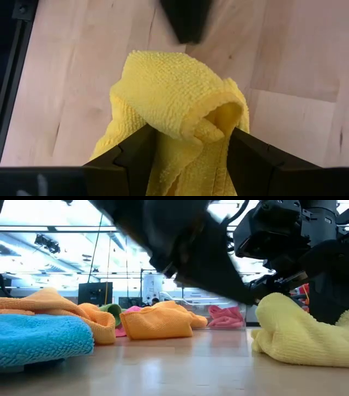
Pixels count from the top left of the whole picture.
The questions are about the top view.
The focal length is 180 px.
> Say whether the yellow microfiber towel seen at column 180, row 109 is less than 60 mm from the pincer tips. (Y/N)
Y
